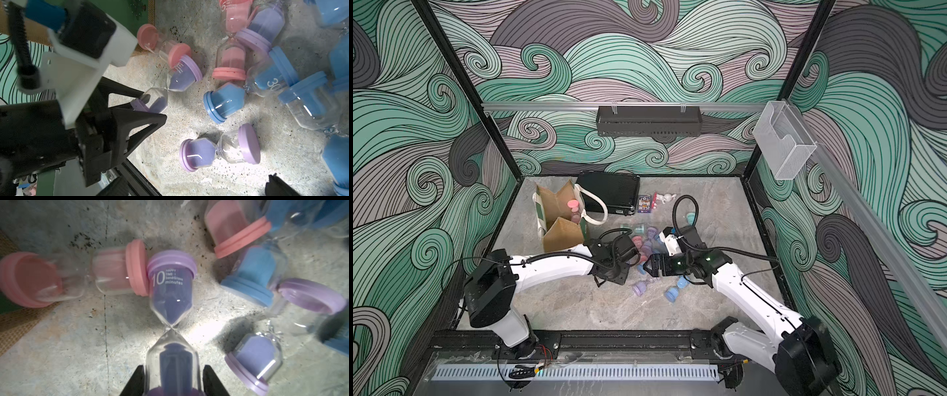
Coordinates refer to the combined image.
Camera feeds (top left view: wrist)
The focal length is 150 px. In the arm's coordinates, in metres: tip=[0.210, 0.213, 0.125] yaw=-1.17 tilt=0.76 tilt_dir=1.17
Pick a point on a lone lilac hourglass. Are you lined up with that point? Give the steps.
Lone lilac hourglass: at (220, 148)
Going straight down, the gripper lands at: (235, 153)
Error right in the image ≈ -0.020 m
Error up in the image ≈ 0.002 m
Image right, in the arm's axes = (cos(yaw), sin(yaw)) = (cos(-1.17), sin(-1.17)) = (0.390, -0.921)
Image up, in the arm's axes = (-sin(yaw), cos(yaw)) = (0.921, 0.390)
Move = error right * image right + error up * image up = -0.020 * (0.390, -0.921) + 0.002 * (0.921, 0.390) = (-0.006, 0.019) m
New position = tip + move = (0.210, 0.213) + (-0.006, 0.019) = (0.204, 0.232) m
Distance to move = sqrt((-0.006)^2 + 0.019^2) = 0.01992 m
Lined up (within 0.02 m)? 0.01992 < 0.02, so yes
